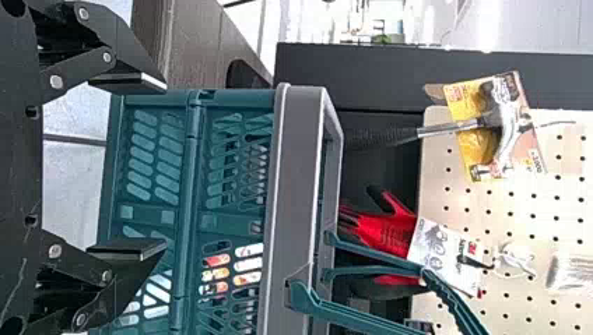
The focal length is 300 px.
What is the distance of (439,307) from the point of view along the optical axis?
0.449 meters

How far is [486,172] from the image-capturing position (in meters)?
0.374

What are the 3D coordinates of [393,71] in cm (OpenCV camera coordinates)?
(16.6, -16.2, 51.6)

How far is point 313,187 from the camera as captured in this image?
0.197 meters

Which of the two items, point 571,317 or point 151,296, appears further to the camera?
point 571,317

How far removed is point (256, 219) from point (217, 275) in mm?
65

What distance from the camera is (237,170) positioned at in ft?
0.842

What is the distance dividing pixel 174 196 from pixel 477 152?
365 mm

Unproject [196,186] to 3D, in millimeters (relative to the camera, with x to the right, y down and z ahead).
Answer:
(-82, 16, 246)

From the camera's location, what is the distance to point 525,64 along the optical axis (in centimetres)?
48.5

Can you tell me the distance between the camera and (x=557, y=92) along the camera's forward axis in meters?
0.473

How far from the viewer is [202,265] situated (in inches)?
9.89

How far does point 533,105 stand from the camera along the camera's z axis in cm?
47.7

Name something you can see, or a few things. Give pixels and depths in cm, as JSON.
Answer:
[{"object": "basket", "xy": [301, 152], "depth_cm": 20.0}]

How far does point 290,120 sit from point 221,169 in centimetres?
8.2

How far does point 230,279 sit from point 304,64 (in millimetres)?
405

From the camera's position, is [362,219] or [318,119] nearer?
[318,119]

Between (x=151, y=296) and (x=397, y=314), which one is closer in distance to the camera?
(x=151, y=296)
